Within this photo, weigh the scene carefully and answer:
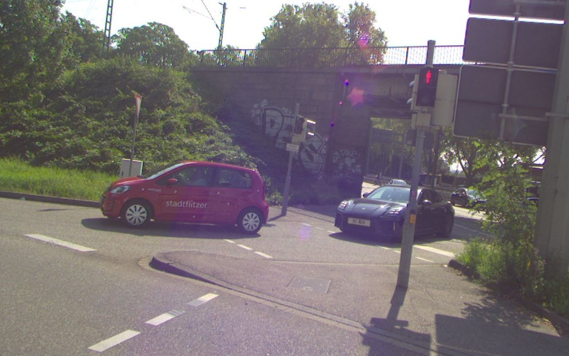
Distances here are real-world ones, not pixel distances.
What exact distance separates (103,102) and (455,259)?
19.2m

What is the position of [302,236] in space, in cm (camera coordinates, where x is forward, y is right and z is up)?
(1167, 45, -135)

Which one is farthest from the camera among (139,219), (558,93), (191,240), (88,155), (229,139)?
(229,139)

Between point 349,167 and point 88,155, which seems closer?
point 88,155

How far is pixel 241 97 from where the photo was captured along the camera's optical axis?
2734cm

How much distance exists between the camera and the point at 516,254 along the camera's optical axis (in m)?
7.09

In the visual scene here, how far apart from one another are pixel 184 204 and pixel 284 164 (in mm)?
14425

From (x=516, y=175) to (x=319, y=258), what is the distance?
363 cm

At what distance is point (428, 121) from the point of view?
6820mm

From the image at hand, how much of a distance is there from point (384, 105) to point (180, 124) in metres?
10.8

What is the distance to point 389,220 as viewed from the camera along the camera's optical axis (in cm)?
1174

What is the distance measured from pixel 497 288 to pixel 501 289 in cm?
12

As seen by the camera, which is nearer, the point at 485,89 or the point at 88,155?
the point at 485,89

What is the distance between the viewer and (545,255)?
6.95m

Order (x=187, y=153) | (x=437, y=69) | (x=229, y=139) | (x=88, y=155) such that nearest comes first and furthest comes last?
(x=437, y=69) < (x=88, y=155) < (x=187, y=153) < (x=229, y=139)

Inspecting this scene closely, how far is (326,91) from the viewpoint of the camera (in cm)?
2444

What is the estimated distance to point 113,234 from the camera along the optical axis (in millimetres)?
8936

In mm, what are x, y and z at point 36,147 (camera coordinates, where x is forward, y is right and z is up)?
(19262, -9558, 1127)

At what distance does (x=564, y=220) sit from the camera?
6.90 meters

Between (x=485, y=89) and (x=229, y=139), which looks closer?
(x=485, y=89)

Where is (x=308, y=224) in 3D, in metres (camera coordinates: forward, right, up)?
(14.29, 0.72, -1.34)

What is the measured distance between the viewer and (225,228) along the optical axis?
37.9 feet

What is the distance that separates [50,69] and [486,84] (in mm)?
16252
